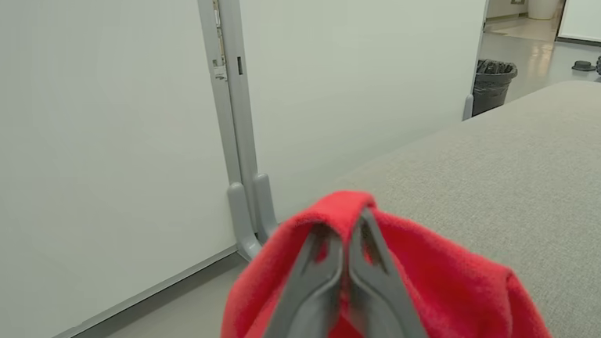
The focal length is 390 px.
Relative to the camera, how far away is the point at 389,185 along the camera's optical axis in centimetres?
58.8

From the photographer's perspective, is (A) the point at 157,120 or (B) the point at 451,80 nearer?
(A) the point at 157,120

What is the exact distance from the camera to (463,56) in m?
1.289

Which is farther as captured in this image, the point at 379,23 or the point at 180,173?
the point at 379,23

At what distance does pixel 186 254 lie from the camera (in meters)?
0.847

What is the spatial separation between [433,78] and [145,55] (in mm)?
883

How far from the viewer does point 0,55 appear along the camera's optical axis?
55.1 centimetres

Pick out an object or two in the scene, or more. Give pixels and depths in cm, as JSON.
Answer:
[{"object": "black bin", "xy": [492, 78], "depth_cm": 141.6}]

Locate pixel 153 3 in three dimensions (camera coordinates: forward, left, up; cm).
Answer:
(65.9, 23.6, 26.8)

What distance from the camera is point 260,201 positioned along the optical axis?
2.991ft

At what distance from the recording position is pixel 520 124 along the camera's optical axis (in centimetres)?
75.8

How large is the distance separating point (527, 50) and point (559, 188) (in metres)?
3.393

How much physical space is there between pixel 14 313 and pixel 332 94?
0.777 meters

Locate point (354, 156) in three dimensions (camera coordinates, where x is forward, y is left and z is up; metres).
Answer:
(1.098, -0.156, 0.036)

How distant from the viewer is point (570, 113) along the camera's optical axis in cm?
81.7

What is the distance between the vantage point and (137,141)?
708 millimetres

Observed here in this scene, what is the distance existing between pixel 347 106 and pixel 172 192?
0.491m

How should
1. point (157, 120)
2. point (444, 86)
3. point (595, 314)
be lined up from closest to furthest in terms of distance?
point (595, 314), point (157, 120), point (444, 86)
